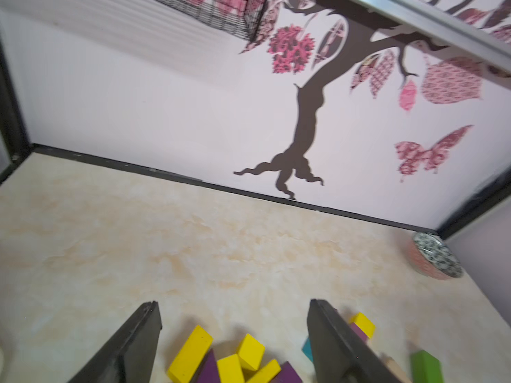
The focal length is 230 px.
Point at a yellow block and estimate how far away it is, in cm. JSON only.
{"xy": [251, 350], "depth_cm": 31.8}
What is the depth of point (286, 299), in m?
0.416
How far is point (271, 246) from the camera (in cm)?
49.0
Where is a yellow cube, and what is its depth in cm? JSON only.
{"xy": [359, 319], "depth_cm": 40.0}
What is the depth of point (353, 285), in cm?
48.7
